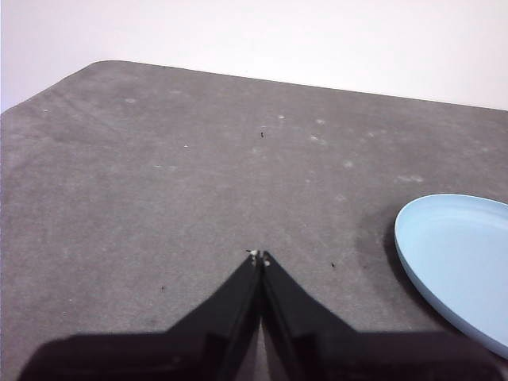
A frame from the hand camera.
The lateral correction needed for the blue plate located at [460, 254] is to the right.
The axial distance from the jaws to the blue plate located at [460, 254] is 17.9 centimeters.
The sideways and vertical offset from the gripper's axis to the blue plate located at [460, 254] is 18.6 centimeters to the right and 10.1 centimeters down.
